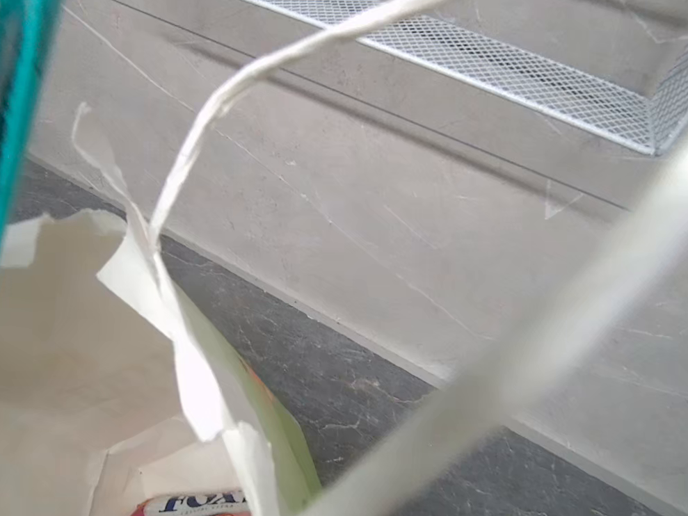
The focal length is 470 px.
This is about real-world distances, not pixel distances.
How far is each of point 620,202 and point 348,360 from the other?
10.98 inches

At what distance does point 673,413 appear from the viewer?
0.488 meters

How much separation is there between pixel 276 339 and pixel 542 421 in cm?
30.5

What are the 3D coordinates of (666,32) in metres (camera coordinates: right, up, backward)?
(0.221, 0.145, -0.391)

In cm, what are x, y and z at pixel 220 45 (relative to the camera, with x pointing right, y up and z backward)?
(-13.7, 21.0, -51.1)

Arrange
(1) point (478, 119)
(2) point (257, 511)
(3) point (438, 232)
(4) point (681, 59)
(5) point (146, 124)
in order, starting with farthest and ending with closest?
(5) point (146, 124)
(3) point (438, 232)
(1) point (478, 119)
(4) point (681, 59)
(2) point (257, 511)

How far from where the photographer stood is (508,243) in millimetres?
483

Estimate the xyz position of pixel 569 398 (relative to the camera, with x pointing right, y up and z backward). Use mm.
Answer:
(230, -142, -519)

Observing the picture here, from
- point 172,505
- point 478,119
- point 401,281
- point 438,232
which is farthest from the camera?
point 401,281

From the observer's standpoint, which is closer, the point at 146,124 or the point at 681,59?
the point at 681,59

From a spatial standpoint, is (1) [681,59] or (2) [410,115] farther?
(2) [410,115]

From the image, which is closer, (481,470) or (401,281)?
(481,470)

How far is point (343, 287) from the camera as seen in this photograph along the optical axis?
56.6 centimetres

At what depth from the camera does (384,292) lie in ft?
1.800

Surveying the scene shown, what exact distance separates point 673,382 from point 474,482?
0.204 m

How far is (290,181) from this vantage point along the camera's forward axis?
0.540 meters

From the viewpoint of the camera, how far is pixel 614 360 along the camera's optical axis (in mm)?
489

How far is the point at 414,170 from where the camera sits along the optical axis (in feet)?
1.604

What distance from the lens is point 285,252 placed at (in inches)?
22.68

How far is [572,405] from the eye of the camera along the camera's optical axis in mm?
521

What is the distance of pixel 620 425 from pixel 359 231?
325 mm

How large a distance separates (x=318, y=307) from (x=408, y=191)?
0.174m

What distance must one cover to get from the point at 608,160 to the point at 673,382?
20.9cm
